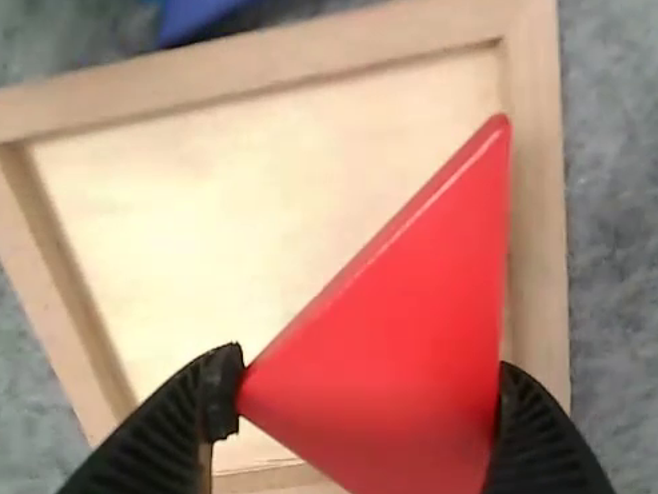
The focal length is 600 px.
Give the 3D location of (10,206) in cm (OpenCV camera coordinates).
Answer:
(-7.1, -0.9, 13.4)

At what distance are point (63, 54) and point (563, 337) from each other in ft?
0.44

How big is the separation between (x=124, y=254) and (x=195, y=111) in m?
0.04

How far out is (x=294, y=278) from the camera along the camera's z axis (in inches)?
5.72

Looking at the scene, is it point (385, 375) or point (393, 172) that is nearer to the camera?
point (385, 375)

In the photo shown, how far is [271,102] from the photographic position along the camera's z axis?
128mm

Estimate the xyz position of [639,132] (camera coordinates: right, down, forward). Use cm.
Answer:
(7.0, -2.6, 14.0)

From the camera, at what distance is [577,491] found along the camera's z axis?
87 millimetres

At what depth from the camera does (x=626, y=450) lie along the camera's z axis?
18.3 centimetres

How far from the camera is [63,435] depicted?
0.17m

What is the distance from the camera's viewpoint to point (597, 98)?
0.447ft

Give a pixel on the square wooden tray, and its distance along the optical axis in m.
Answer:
(271, 55), 0.120 m

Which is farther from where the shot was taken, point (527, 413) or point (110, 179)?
point (110, 179)

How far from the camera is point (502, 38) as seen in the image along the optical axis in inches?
4.77

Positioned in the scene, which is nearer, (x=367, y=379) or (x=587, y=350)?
(x=367, y=379)

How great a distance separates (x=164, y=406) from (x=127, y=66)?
6.7cm

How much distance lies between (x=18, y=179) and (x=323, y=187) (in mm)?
67

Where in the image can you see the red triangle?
(410, 370)

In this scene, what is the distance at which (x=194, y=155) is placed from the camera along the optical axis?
0.13 m
